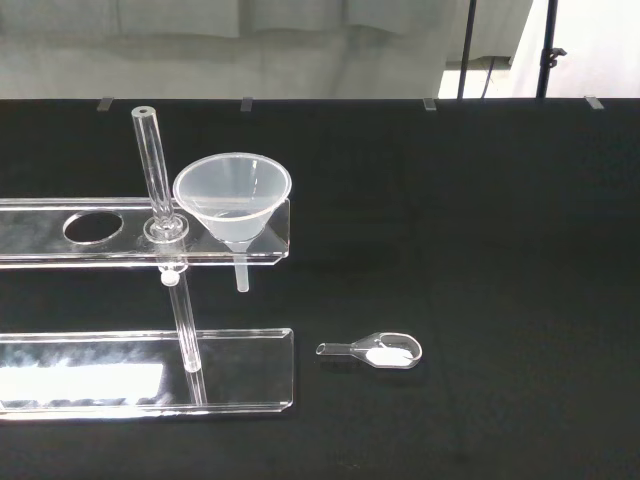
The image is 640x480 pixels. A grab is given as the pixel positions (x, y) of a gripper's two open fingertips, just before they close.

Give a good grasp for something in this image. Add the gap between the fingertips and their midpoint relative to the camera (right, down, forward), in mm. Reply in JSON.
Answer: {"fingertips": [[387, 374], [396, 327]], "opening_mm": 63, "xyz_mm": [71, 112, 628]}

